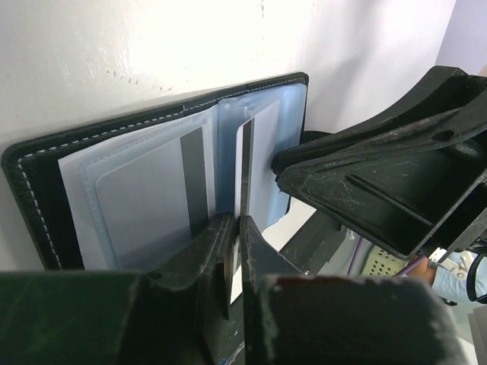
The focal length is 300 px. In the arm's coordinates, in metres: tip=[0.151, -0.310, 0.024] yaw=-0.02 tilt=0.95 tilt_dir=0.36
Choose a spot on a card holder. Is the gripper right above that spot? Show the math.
Card holder: at (29, 163)
Going straight down, the gripper lands at: (214, 205)
Gap right in the picture ≈ -0.069 m
Gap up in the picture ≈ 0.058 m
Picture right, in the arm's axes = (cos(yaw), sin(yaw)) = (cos(-0.02), sin(-0.02)) = (1.000, -0.020)
Picture up, in the arm's axes = (-sin(yaw), cos(yaw)) = (0.020, 1.000)
Move = gap right × picture right + gap up × picture up = -0.069 × (1.000, -0.020) + 0.058 × (0.020, 1.000) = (-0.068, 0.059) m
Target = tip + move = (0.151, -0.310) + (-0.068, 0.059) = (0.083, -0.251) m
Distance to move = √((-0.068)² + 0.059²) = 0.090 m
Lined up (within 0.02 m)? 0.090 ≥ 0.02, so no
